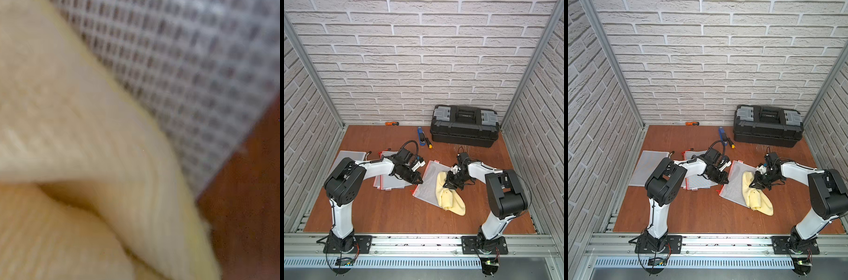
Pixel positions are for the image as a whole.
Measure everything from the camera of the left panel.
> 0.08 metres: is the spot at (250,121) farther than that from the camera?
no
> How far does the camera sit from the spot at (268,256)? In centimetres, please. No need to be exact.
7
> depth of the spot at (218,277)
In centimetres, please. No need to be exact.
9
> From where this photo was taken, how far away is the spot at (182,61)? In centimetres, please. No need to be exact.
6
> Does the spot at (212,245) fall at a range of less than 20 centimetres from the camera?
yes
